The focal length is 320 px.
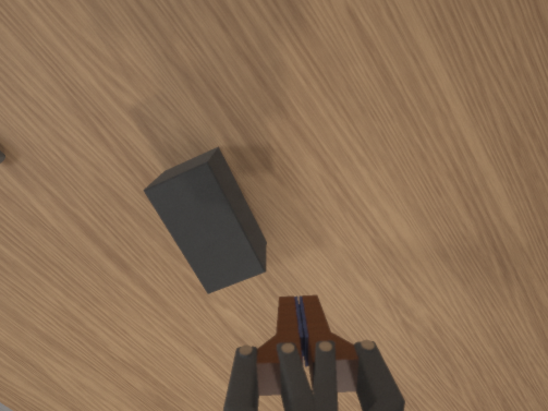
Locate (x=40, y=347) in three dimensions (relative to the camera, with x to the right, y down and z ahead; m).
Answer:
(-0.169, 0.102, 0.234)

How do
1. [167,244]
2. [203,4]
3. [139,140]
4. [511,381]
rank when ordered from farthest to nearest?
[511,381], [167,244], [139,140], [203,4]

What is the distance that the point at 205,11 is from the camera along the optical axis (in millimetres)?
158

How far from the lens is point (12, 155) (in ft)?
0.60

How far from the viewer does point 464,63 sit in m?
0.17

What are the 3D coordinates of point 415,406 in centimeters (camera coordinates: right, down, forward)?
(11.4, 16.2, 26.2)

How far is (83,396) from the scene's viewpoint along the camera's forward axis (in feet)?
0.83

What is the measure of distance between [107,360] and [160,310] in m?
0.06

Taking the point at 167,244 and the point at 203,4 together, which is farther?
the point at 167,244

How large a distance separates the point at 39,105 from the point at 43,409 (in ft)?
0.78

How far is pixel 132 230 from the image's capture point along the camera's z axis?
0.20 metres

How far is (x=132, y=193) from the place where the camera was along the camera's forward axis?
192 millimetres

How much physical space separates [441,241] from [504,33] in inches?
4.65

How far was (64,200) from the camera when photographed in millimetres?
193

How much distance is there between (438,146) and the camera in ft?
0.60

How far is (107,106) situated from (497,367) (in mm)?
323

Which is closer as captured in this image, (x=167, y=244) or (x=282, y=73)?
(x=282, y=73)
